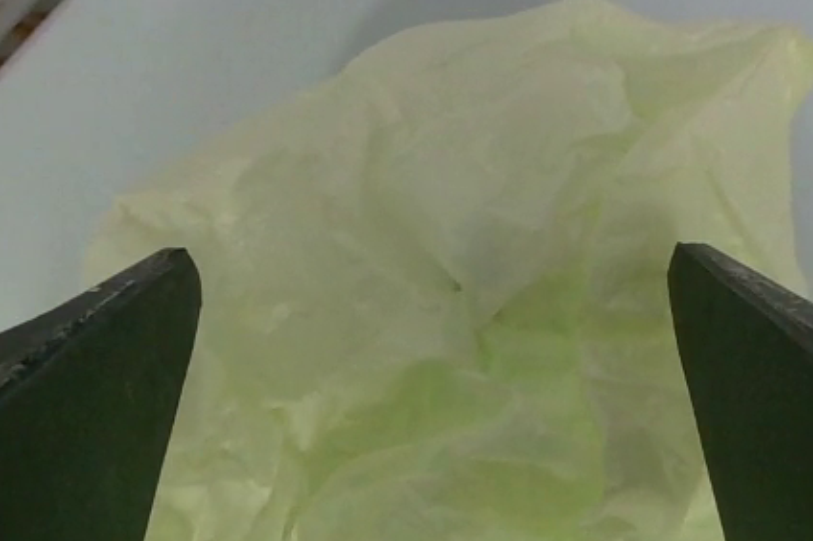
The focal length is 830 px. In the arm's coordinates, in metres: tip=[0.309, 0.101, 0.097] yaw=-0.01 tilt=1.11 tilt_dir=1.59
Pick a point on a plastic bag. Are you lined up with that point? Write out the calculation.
Plastic bag: pixel (436, 463)
Going straight down, the gripper lands at: (436, 280)
Offset right in the picture ~ -0.001 m
Offset up in the picture ~ -0.034 m
Picture right, in the arm's axes = (cos(yaw), sin(yaw)) = (cos(-0.01), sin(-0.01)) = (1.000, -0.010)
Picture up, in the arm's axes = (-sin(yaw), cos(yaw)) = (0.010, 1.000)
Move = offset right * picture right + offset up * picture up = -0.001 * (1.000, -0.010) + (-0.034) * (0.010, 1.000) = (-0.001, -0.034) m
New position = tip + move = (0.309, 0.101) + (-0.001, -0.034) = (0.308, 0.067) m
Distance to move = sqrt((-0.001)**2 + (-0.034)**2) = 0.034 m
Lined up (within 0.02 m)? 0.034 >= 0.02, so no
